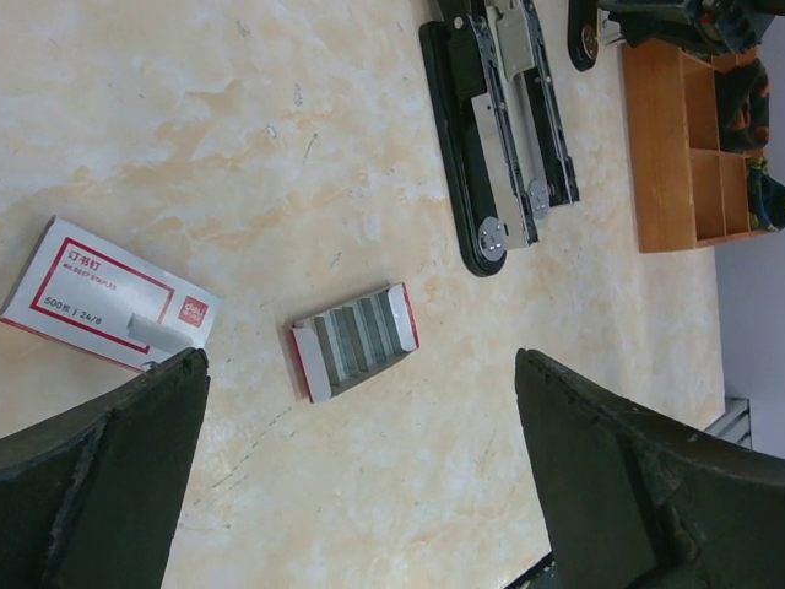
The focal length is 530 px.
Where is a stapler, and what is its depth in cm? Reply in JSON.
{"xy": [494, 104], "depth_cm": 31.3}
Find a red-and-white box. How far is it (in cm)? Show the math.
Location: (93, 297)
Endpoints: (90, 351), (136, 256)
Span in pixels = √((136 - 90)² + (351 - 256)²) = 106 px
Real span ≈ 3.7 cm
Depth = focal length · real span / span in pixels = 530 · 3.7 / 106 = 18.5 cm
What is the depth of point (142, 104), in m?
0.210
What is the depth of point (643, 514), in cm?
8.1
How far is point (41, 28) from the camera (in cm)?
18.8
